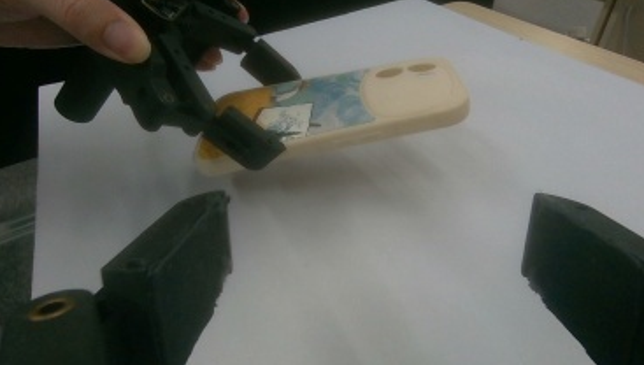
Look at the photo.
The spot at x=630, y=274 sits 64 mm from the camera.
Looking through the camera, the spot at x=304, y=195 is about 265 mm away.
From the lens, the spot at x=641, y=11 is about 1323 mm away.
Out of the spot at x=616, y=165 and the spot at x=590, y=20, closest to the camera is the spot at x=616, y=165.
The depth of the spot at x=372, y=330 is 187 mm.
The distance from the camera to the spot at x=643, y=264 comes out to 63 mm.
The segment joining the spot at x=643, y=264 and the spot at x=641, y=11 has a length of 1793 mm.
